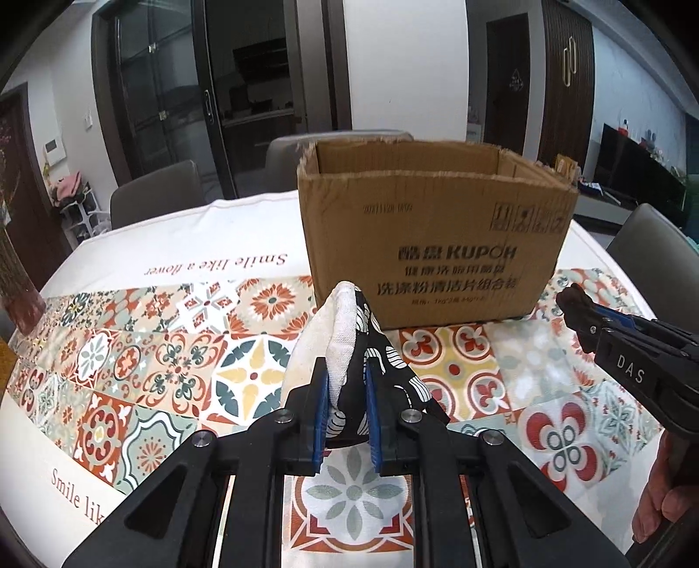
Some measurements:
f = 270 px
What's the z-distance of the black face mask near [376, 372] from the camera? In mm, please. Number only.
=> 99
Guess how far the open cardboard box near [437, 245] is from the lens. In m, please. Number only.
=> 0.188
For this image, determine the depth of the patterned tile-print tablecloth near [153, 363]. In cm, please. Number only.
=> 23.9
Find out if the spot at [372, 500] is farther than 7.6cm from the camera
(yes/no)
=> Yes.
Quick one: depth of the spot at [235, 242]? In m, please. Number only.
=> 0.408
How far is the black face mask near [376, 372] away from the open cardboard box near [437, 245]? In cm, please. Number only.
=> 12.4
